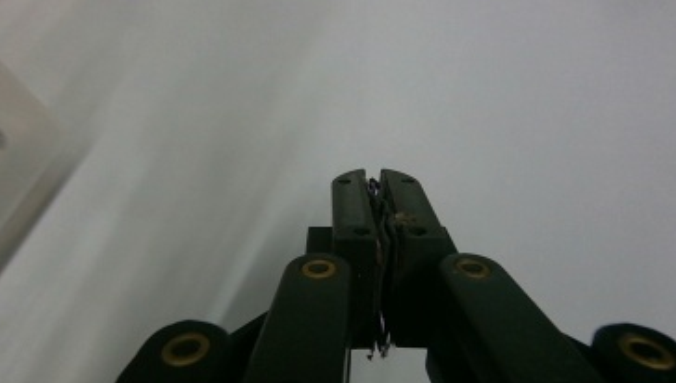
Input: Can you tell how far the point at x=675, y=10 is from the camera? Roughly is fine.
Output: From where the picture was taken, the point at x=675, y=10 is about 20 cm away.
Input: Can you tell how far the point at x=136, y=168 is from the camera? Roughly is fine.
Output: From where the picture was taken, the point at x=136, y=168 is about 15 cm away.
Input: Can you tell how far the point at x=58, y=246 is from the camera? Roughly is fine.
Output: From where the picture was taken, the point at x=58, y=246 is about 13 cm away.
